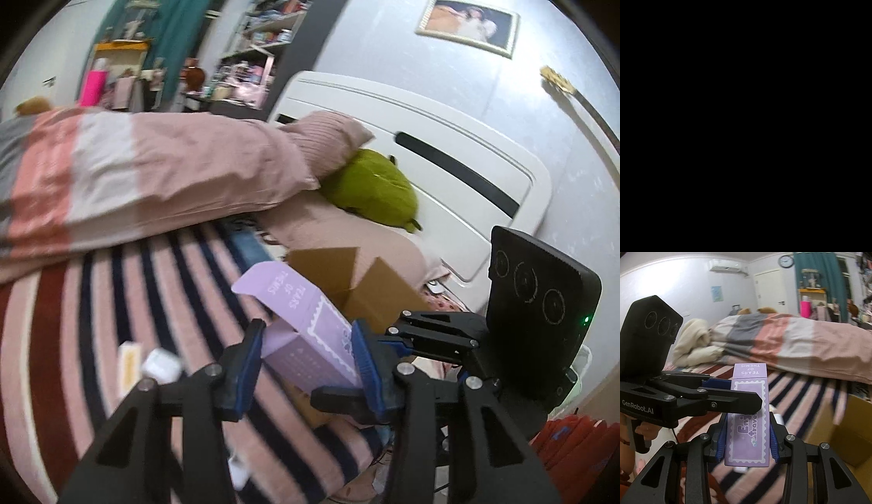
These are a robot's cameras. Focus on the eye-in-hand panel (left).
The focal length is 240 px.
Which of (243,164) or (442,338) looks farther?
(243,164)

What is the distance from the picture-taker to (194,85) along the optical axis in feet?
4.920

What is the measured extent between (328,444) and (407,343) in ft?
0.760

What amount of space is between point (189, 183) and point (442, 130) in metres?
0.814

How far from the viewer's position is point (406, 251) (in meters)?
0.592

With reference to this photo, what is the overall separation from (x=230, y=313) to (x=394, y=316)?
267 mm

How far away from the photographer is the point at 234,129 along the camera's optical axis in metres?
0.505

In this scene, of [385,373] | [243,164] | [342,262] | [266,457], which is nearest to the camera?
[385,373]

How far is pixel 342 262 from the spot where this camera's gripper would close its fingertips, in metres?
0.223

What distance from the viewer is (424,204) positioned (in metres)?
0.737

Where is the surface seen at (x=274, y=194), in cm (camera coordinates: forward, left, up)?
(56.0, 8.4, 16.5)

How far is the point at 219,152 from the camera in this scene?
471 mm

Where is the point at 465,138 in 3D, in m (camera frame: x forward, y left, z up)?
(0.599, -0.535, 0.425)

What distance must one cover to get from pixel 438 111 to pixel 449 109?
4.5 centimetres

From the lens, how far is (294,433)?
0.256m

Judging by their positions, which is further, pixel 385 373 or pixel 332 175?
pixel 332 175

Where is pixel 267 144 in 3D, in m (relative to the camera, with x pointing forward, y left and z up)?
(0.530, 0.101, 0.290)

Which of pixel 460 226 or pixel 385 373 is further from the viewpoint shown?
pixel 460 226

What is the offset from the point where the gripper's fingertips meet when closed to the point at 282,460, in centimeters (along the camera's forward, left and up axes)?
(8.6, 3.3, -21.1)

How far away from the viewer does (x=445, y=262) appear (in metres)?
0.698

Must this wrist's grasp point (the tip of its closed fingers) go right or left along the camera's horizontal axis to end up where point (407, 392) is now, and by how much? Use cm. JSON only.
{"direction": "right", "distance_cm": 3.4}

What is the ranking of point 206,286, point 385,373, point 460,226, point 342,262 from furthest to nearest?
1. point 460,226
2. point 206,286
3. point 342,262
4. point 385,373

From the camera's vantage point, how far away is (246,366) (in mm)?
84

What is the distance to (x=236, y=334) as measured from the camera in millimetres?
357

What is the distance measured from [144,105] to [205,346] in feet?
6.144

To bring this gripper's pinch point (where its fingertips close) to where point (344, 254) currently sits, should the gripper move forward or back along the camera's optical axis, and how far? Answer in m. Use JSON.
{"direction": "forward", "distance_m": 0.212}
